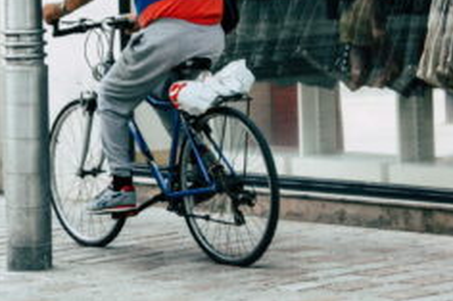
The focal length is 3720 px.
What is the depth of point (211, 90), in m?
16.734
